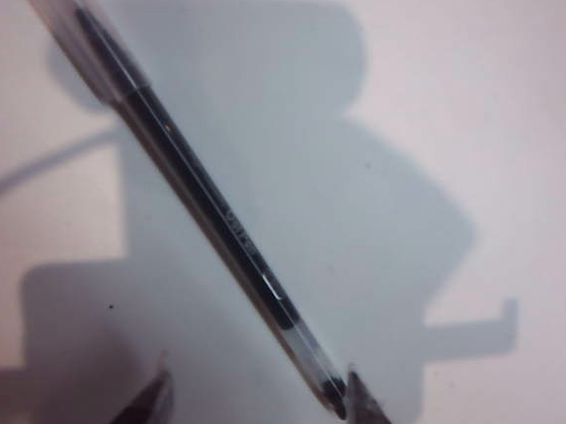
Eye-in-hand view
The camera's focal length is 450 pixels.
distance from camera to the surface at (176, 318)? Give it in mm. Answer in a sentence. From the look of it, the surface at (176, 318) is 135 millimeters from the camera.
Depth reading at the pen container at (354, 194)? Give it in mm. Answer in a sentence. This photo doesn't show any pen container.
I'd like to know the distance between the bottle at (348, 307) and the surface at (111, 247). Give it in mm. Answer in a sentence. I don't see any bottle in this image.
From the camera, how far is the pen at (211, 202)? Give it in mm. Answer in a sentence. Looking through the camera, the pen at (211, 202) is about 128 millimeters away.
